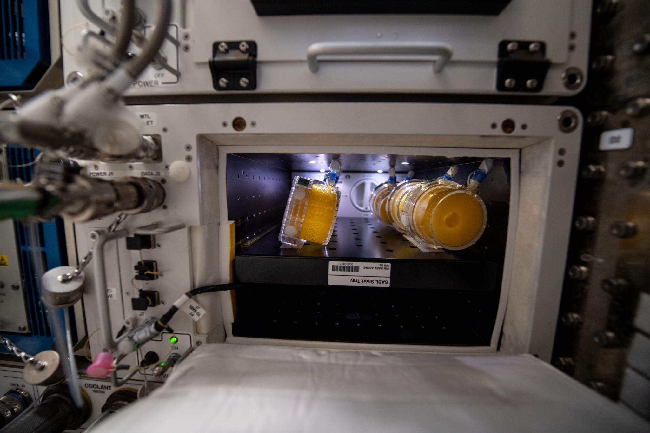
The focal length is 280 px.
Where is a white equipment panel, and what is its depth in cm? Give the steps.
Position in the image: (344, 134)
Edges: (79, 224), (571, 189)
Size in the image = √((571 − 79)² + (224 − 189)²) = 493 px
Physical size ≈ 46.4 cm
Depth = focal length × physical size / size in the image = 280 × 46.4 / 493 = 26.4 cm
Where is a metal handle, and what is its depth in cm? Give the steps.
Position in the image: (380, 52)
Edges: (307, 52), (452, 52)
Size in the image = 452 − 307 = 145 px
Physical size ≈ 11.3 cm
Depth = focal length × physical size / size in the image = 280 × 11.3 / 145 = 21.8 cm
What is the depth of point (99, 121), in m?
0.19
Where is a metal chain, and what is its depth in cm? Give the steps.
Position in the image: (89, 252)
Edges: (64, 282), (125, 213)
Size in the image = √((125 − 64)² + (282 − 213)²) = 92 px
Physical size ≈ 8.4 cm
Depth = focal length × physical size / size in the image = 280 × 8.4 / 92 = 25.6 cm
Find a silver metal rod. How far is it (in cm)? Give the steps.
Position in the image: (102, 287)
Edges: (104, 232), (104, 348)
Size in the image = 348 − 232 = 116 px
Physical size ≈ 9.8 cm
Depth = focal length × physical size / size in the image = 280 × 9.8 / 116 = 23.7 cm
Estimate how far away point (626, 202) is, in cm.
22.2
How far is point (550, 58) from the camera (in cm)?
24.1
